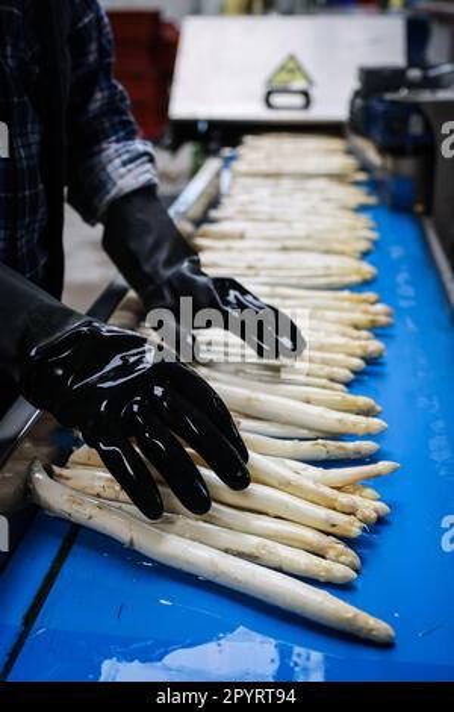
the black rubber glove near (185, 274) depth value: 102 centimeters
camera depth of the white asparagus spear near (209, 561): 75 centimeters
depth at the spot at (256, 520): 78 centimeters
